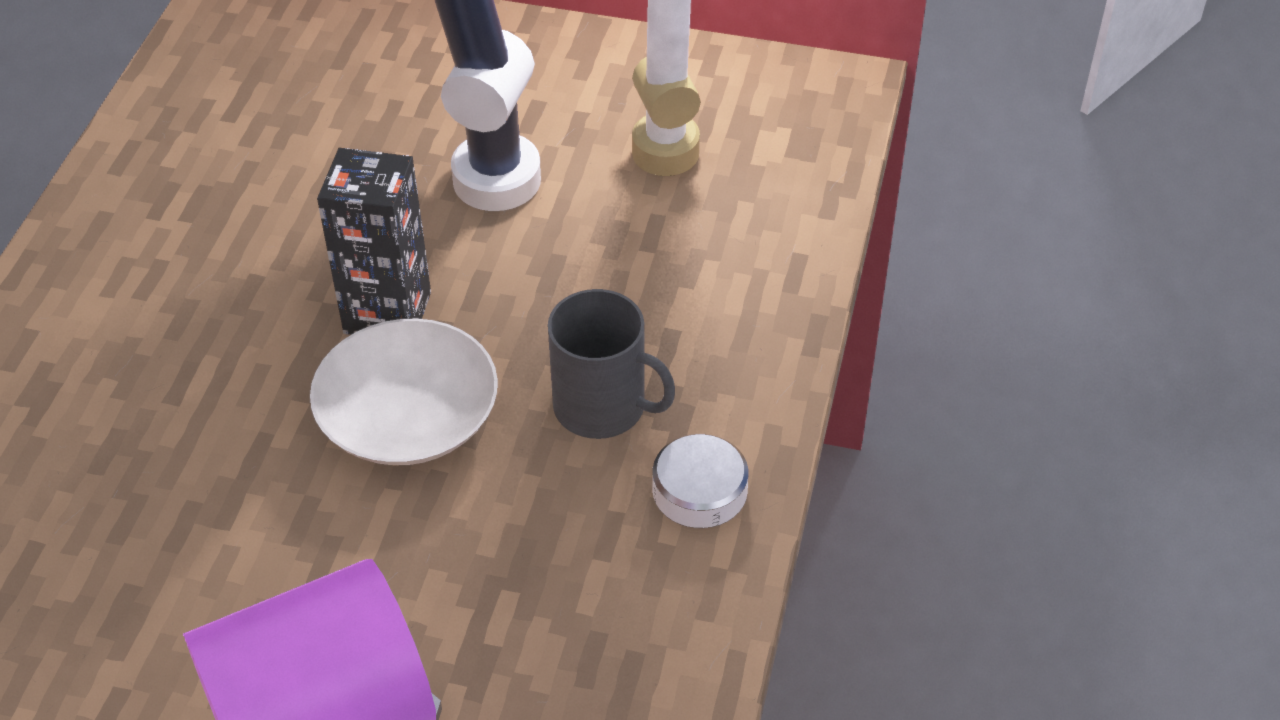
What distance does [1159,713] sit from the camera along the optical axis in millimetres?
2242

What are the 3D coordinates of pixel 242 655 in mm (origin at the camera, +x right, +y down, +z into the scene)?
(-187, 139, 839)

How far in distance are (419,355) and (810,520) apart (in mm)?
901

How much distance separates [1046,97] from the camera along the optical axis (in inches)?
118.62

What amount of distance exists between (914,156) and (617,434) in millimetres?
1419

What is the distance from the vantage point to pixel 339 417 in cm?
163.9

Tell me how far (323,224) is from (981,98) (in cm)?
167.5

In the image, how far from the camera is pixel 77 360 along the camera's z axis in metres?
1.706

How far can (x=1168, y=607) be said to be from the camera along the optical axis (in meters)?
2.345

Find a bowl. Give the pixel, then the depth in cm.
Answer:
(404, 391), 167.3 cm

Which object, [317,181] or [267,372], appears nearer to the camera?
[267,372]

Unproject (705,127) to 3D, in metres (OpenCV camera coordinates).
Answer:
(0.071, -0.251, 1.920)

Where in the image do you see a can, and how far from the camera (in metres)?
(700, 480), 1.564 metres

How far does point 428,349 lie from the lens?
1.687m

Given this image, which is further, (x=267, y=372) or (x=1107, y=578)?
(x=1107, y=578)

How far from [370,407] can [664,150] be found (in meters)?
0.423

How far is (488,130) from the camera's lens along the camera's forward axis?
175.6cm

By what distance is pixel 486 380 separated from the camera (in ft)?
5.409

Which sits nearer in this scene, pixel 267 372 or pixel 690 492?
pixel 690 492
